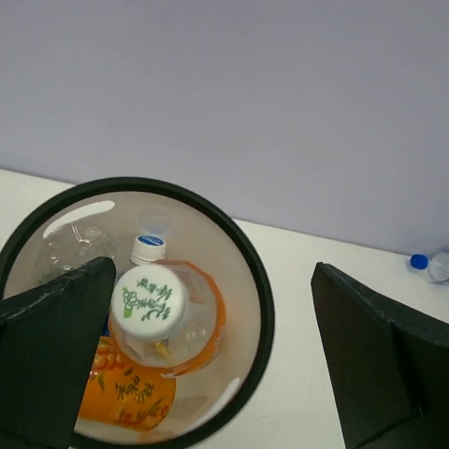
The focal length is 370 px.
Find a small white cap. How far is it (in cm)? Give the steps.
Location: (148, 250)
Endpoints: (132, 249), (165, 249)
Span in the image = 165 − 132 = 33 px
Real span ≈ 3.1 cm
Distance = focal length × real span ÷ span in the image = 370 × 3.1 ÷ 33 = 34.8 cm
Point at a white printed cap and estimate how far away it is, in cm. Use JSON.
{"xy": [149, 301], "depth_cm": 23.5}
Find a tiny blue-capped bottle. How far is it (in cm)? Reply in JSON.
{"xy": [444, 268], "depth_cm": 72.5}
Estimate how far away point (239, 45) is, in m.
0.368
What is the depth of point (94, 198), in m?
0.281
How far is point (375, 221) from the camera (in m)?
0.654
